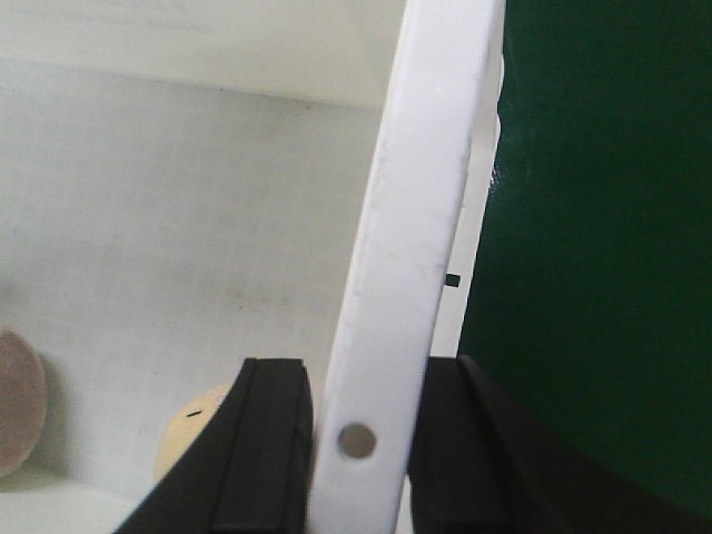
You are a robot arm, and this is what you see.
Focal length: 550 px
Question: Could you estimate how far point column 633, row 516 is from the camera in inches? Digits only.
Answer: 2.6

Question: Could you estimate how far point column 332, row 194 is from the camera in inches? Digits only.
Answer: 13.5

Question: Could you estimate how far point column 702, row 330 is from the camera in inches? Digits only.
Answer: 12.7

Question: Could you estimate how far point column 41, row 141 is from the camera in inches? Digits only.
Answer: 15.3

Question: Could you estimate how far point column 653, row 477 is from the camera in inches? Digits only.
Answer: 12.5

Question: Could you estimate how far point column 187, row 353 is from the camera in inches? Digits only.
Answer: 13.8

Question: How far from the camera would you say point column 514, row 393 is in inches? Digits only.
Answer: 13.2

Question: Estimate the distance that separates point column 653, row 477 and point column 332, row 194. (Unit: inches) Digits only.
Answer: 9.8

